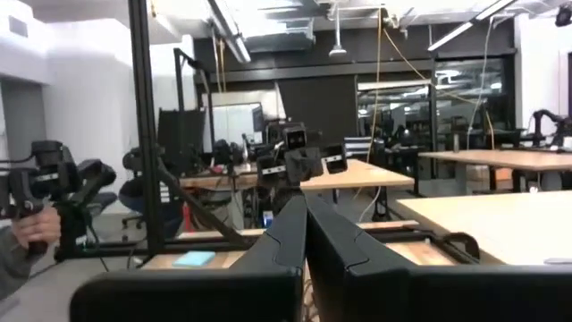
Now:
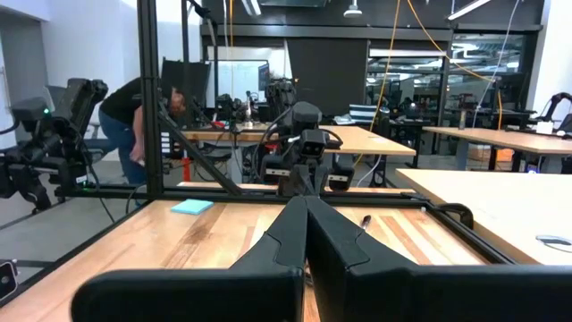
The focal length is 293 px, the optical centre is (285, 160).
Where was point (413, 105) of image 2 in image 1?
[406, 132]
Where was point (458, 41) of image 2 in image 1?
[441, 69]
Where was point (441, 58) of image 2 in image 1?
[426, 86]
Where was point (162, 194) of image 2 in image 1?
[163, 248]
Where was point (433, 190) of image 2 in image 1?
[435, 219]
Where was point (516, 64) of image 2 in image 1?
[499, 85]
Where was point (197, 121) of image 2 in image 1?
[195, 167]
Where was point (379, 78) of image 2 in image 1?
[370, 109]
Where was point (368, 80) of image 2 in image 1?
[360, 111]
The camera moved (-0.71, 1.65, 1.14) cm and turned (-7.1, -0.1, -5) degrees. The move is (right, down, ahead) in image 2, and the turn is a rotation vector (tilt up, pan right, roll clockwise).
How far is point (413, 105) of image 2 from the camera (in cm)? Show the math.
Match in image 1: (406, 132)
Lens distortion: small
Without the rotation = (406, 132) rotated by (7.1, 0.1, 5) degrees = (412, 106)
Disparity in x = 412 - 413 = -1 px, too small to triangulate
Depth ≈ 425.9 cm
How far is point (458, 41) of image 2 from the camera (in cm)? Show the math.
Match in image 1: (441, 69)
Lens distortion: small
Without the rotation = (441, 69) rotated by (7.1, 0.1, 5) degrees = (458, 42)
Disparity in y = 42 - 41 = 1 px, too small to triangulate
Depth ≈ 409.3 cm
